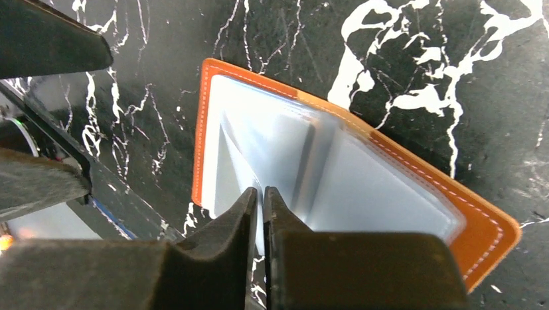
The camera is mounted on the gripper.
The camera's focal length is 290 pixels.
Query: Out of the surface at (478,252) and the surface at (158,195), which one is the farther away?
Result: the surface at (158,195)
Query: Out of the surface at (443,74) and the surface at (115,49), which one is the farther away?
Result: the surface at (115,49)
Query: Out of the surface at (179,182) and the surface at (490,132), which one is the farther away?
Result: the surface at (179,182)
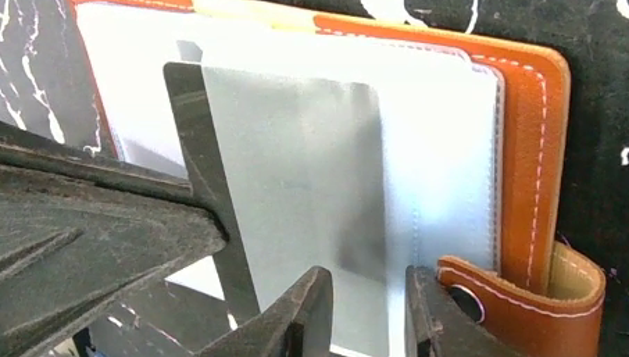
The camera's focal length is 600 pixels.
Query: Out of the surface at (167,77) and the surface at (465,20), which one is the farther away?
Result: the surface at (167,77)
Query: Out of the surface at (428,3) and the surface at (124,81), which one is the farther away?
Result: the surface at (124,81)
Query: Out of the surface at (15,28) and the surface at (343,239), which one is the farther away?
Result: the surface at (15,28)
